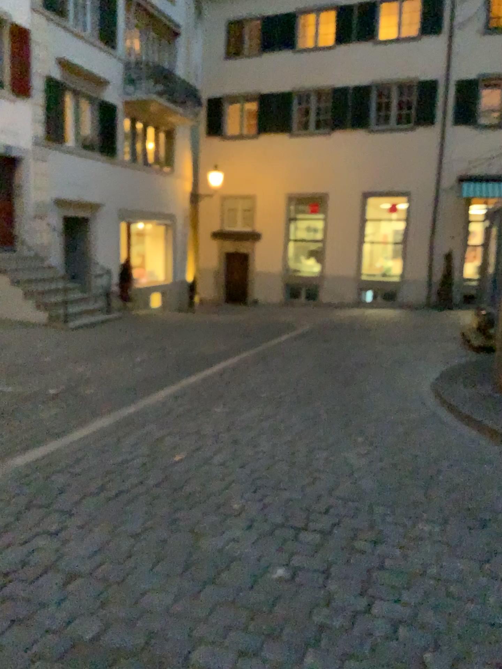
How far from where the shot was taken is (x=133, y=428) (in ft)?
14.6

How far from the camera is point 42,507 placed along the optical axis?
3.03 meters

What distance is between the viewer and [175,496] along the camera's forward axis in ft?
10.6

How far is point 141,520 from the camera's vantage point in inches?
115

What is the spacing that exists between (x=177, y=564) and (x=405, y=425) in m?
2.78

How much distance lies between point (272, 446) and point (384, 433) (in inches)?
39.1

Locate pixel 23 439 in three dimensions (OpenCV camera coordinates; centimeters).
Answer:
(-164, 81, 409)

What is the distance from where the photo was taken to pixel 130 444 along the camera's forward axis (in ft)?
13.4

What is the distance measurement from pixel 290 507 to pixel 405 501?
0.69 m

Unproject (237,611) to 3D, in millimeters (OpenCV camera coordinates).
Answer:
(-47, 1101, 2184)

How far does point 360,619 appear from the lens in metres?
2.17

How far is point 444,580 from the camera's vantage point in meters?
2.47

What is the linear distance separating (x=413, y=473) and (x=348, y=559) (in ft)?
4.19

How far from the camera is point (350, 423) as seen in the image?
4.77 m

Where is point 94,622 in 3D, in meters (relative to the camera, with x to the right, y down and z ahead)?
(-0.58, 1.10, 2.10)

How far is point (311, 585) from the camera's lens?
2.38 m

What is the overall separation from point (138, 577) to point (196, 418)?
245 cm
